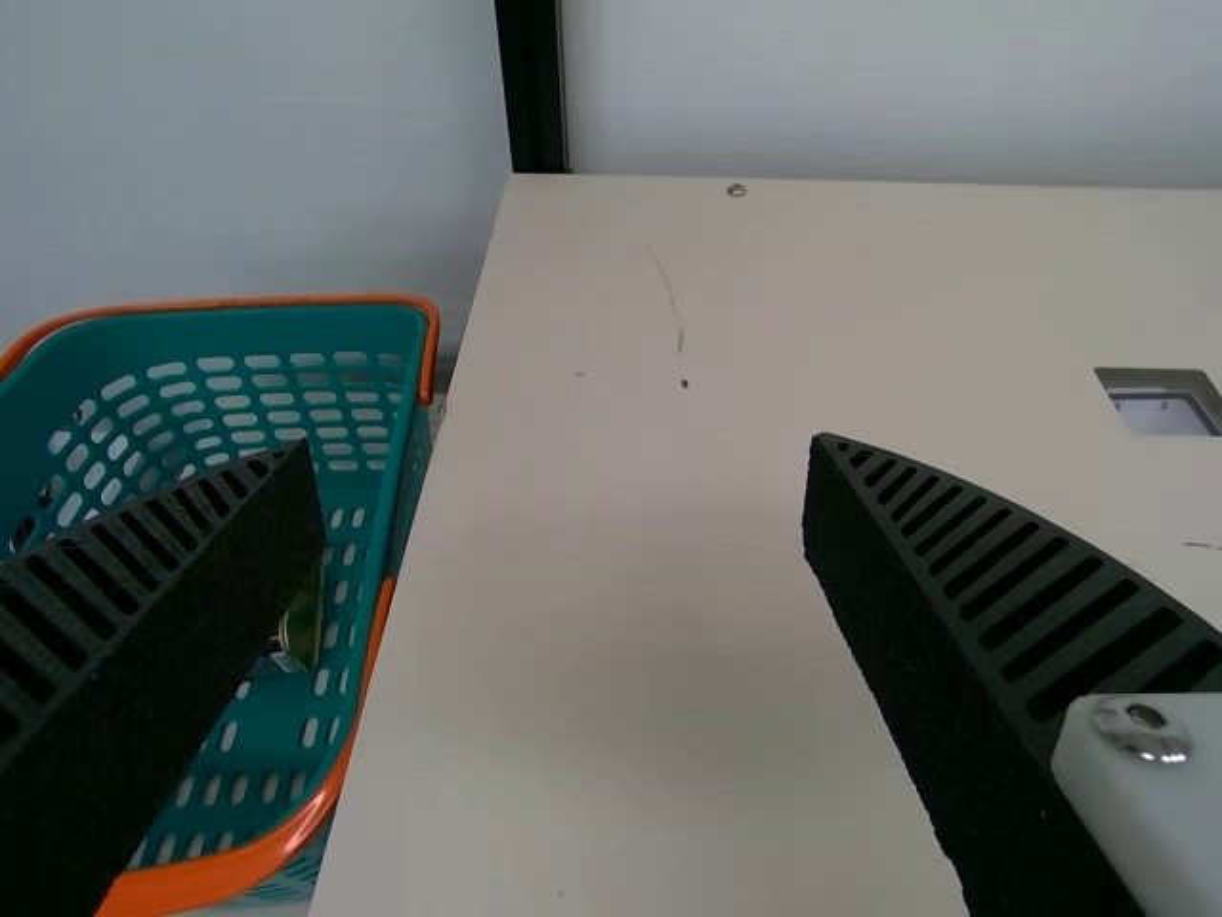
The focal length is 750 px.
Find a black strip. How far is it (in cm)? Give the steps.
Location: (531, 119)
Opposite edges: (504, 88), (561, 84)
Apparent span = √((561 - 504)² + (88 - 84)²) = 57 px
Physical span ≈ 4.0 cm
Distance from the camera = focal length × physical span / apparent span = 750 × 4.0 / 57 = 52.6 cm
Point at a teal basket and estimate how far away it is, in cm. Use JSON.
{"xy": [125, 402], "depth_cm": 54.3}
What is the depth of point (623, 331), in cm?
44.3
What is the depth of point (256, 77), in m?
0.562
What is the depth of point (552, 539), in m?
0.345
